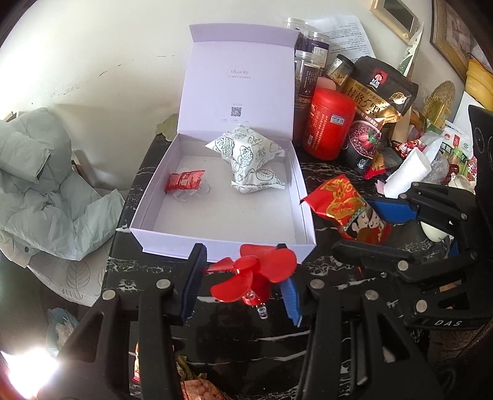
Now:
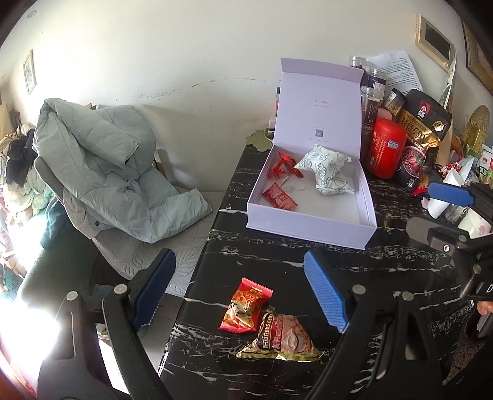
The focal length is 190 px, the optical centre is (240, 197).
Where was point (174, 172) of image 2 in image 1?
[95, 172]
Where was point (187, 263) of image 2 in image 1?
hidden
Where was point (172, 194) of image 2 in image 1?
[93, 199]
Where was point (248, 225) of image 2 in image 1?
[144, 250]
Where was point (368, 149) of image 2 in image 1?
[304, 125]
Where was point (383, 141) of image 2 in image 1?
[324, 116]
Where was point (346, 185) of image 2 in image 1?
[273, 178]
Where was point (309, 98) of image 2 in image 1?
[224, 68]
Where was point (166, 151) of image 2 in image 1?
[83, 151]
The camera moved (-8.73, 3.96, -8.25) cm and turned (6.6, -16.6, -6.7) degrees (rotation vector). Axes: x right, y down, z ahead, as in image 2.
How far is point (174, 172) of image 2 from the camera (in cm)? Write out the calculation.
Match in image 1: (95, 172)
Lens distortion: too large to triangulate
Depth by eye: about 90.6 cm
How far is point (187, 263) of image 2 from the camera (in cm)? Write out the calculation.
Match in image 1: hidden, so can't triangulate
Depth by eye: about 59.7 cm
